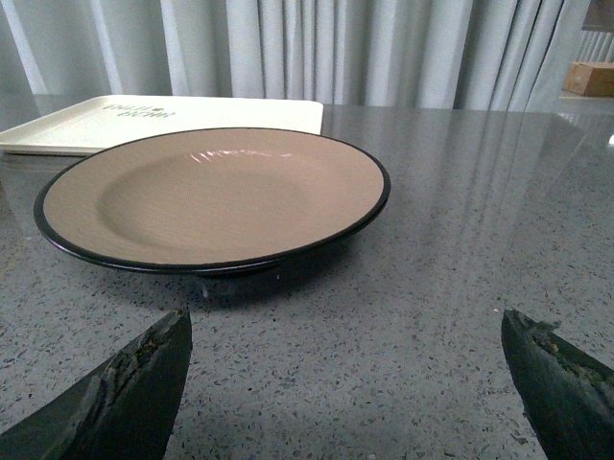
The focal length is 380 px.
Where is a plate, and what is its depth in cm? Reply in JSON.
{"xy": [226, 200], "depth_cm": 28.6}
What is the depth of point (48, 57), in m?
0.692
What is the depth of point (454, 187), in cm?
37.0
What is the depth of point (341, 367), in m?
0.179
